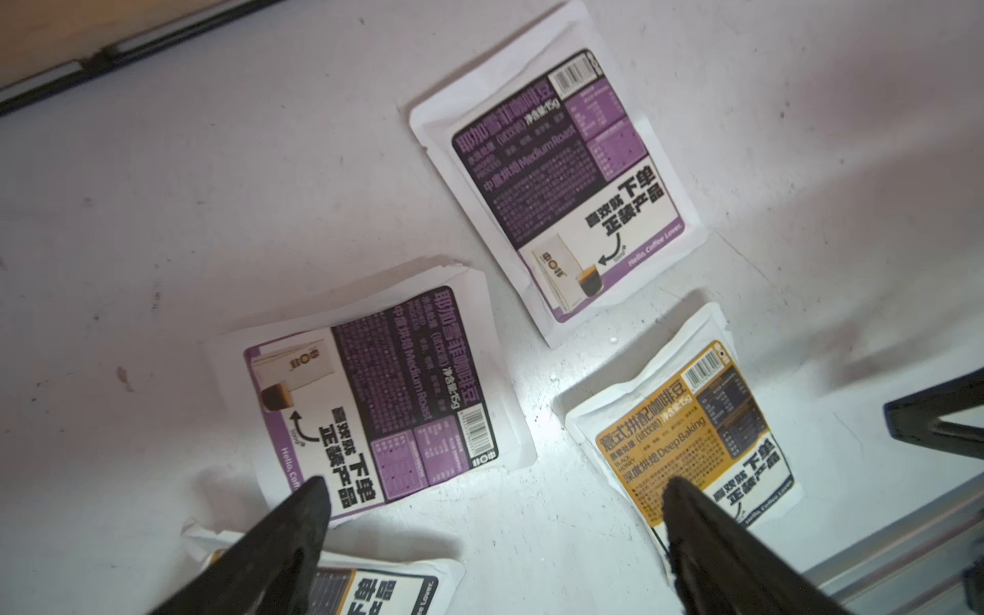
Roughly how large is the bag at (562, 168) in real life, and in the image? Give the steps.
Physical size ≈ 12.2 cm
Opposite edges: (491, 57), (638, 288)
Size in the image = √((638 - 491)² + (288 - 57)²) = 274 px
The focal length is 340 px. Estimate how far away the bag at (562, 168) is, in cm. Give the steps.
Distance = focal length · physical size / size in the image = 340 · 12.2 / 274 = 15.1 cm
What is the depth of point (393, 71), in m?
0.155
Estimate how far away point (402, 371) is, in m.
0.152
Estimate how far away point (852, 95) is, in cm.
18.6
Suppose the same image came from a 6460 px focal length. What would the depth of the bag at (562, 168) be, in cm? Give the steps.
Distance = focal length · physical size / size in the image = 6460 · 12.2 / 274 = 287.6 cm
